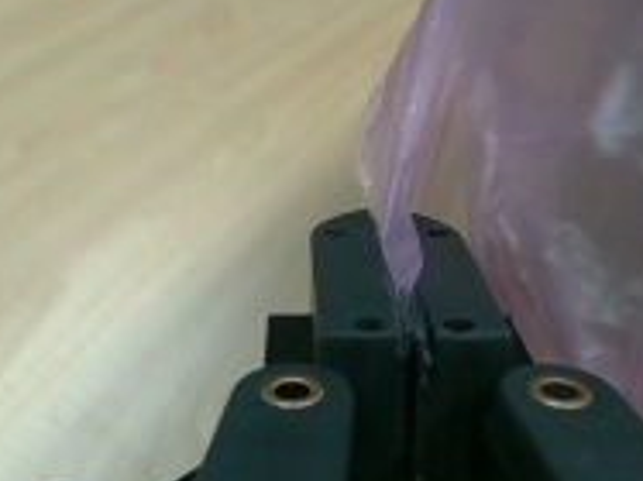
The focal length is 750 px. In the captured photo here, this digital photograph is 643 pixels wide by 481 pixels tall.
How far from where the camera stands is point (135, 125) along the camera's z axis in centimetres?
32.1

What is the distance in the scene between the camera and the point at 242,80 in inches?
13.85

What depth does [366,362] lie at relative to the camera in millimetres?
84

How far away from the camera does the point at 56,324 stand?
0.25 meters

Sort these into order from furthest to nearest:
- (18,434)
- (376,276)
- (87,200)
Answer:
(87,200) → (18,434) → (376,276)

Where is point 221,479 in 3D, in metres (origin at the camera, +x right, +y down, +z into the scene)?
(-0.008, 0.020, 0.062)

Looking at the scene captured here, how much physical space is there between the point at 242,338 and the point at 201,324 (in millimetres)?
15

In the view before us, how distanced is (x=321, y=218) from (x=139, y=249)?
72mm

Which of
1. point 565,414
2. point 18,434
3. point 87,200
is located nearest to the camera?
point 565,414

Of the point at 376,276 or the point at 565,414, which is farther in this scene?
the point at 376,276

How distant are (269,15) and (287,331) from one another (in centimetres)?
32.5

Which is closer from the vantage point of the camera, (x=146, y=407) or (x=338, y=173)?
(x=146, y=407)

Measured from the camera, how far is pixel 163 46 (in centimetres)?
36.3

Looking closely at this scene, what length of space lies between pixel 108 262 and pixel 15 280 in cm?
3.2

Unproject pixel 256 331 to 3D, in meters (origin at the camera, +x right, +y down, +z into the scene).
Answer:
(-0.023, 0.032, 0.257)

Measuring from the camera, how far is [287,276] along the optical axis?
276 millimetres

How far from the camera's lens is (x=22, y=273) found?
261 millimetres

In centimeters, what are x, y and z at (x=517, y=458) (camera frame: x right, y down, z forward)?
(1.9, 2.1, 7.1)

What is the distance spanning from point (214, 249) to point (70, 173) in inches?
2.70

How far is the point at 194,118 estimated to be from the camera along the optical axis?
12.97 inches

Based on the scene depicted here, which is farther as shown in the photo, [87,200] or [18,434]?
[87,200]

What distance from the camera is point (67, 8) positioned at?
0.37 m
